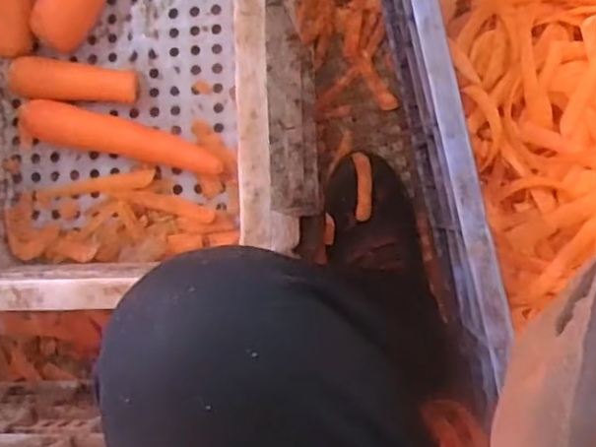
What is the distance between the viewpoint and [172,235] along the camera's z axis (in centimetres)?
63.6

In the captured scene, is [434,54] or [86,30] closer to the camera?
[434,54]

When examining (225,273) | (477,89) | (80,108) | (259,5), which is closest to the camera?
(225,273)

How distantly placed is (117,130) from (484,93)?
0.352 meters

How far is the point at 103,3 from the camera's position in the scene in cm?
64.7

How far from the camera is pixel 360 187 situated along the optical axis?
604mm

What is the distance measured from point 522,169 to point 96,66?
1.380 feet

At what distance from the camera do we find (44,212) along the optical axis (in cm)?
65.1

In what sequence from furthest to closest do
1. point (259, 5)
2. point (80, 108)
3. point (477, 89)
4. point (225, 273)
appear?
point (80, 108)
point (477, 89)
point (259, 5)
point (225, 273)

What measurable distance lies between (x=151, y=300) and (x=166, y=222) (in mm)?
396

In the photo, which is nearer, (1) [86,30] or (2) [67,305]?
(2) [67,305]

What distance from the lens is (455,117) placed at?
0.378 metres

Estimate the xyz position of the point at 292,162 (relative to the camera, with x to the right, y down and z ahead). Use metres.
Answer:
(-0.005, -0.051, 0.545)

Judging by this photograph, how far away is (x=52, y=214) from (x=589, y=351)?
57.0cm

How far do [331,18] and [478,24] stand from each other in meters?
0.146

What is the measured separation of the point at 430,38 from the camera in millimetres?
379

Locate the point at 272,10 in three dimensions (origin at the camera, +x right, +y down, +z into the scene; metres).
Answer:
(-0.019, -0.155, 0.468)

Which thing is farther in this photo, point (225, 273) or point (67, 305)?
point (67, 305)

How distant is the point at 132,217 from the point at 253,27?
314 mm

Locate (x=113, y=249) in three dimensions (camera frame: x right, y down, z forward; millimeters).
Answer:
(-182, 26, 631)

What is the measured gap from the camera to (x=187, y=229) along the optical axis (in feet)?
2.094

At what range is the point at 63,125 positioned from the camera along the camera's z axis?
0.630 metres

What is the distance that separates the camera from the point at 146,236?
635 mm
